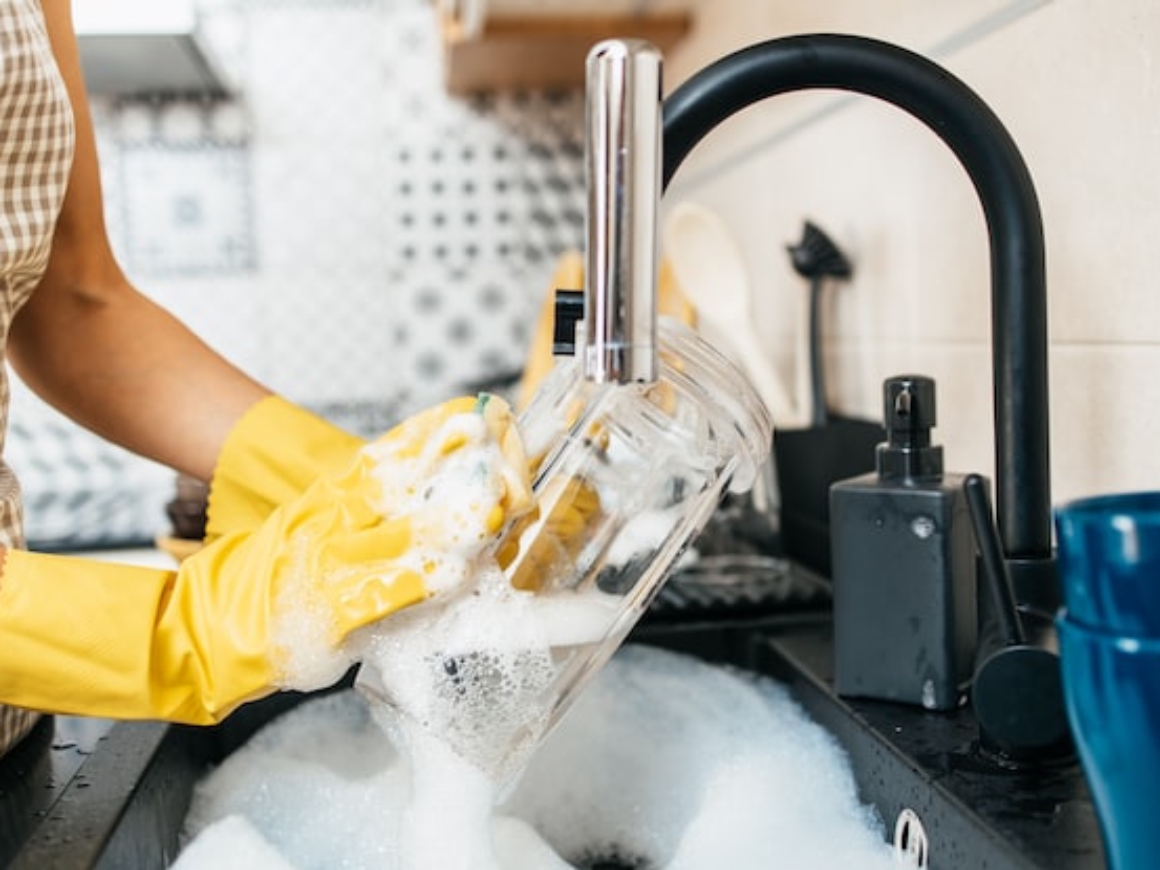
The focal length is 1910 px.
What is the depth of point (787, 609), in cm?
126.1
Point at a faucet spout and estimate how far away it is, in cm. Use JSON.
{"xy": [1016, 336], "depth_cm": 93.8}
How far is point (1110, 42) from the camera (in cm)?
99.3
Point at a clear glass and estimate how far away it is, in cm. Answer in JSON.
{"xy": [575, 550], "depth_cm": 96.4}
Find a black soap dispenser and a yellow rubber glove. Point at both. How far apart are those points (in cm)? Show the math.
Black soap dispenser: pixel (903, 564), depth ≈ 98.5 cm
Yellow rubber glove: pixel (263, 583), depth ≈ 91.8 cm
Gap in the image plane ≈ 31.9 cm
Depth gap = 98.5 - 91.8 = 6.7 cm
Total distance = √(gap in the image plane² + depth gap²) = √(31.9² + 6.7²) = 32.6 cm
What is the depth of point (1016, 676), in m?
0.886
